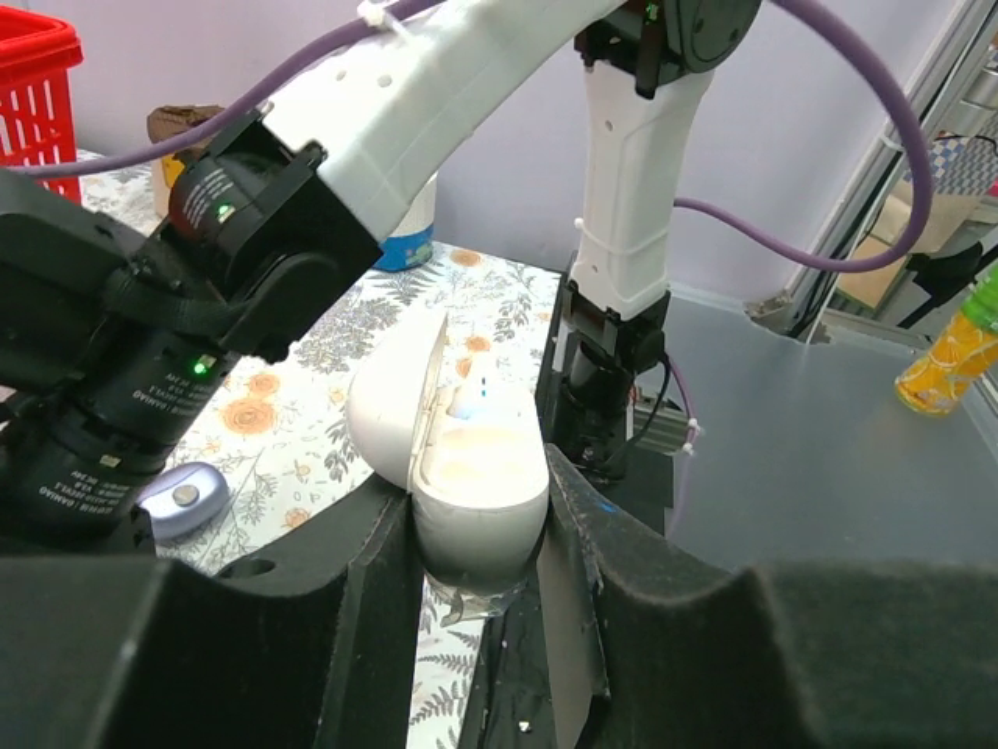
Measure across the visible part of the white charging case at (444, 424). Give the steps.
True size ≈ 5.0 cm
Edge pixels: (390, 331), (528, 567)
Size in pixels = √((528 − 390)² + (567 − 331)²) = 273 px
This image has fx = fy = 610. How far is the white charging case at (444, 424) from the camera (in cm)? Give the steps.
Depth = focal length × true size ÷ size in pixels = 610 × 5.0 ÷ 273 = 11.2 cm
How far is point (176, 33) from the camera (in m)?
0.74
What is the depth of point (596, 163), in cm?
39.8
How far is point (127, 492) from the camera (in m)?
0.26
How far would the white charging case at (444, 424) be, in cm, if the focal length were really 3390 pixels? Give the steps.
Depth = focal length × true size ÷ size in pixels = 3390 × 5.0 ÷ 273 = 62.1 cm
